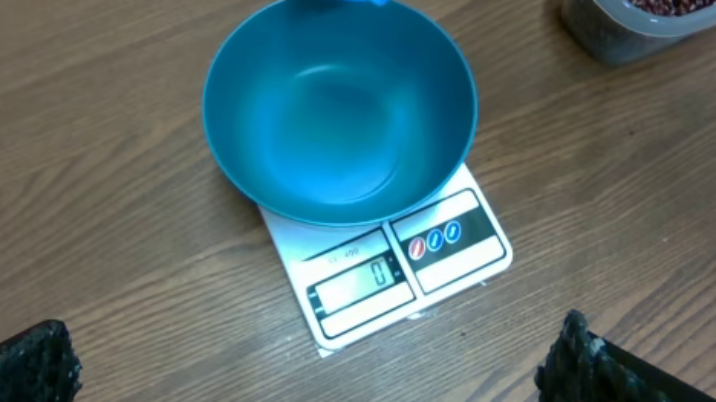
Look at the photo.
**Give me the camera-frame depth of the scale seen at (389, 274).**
35.0 cm

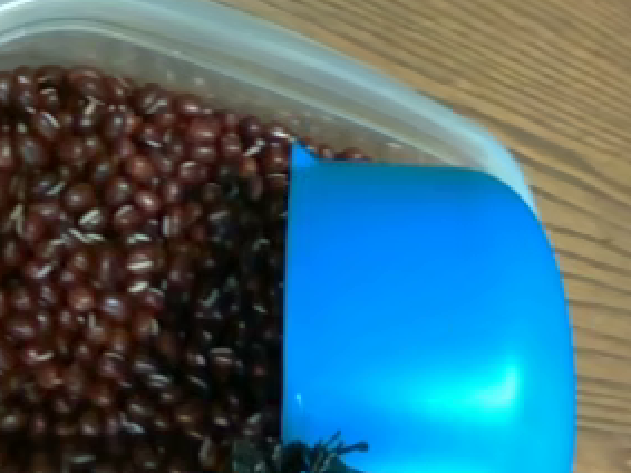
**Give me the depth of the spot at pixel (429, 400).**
10.4 cm

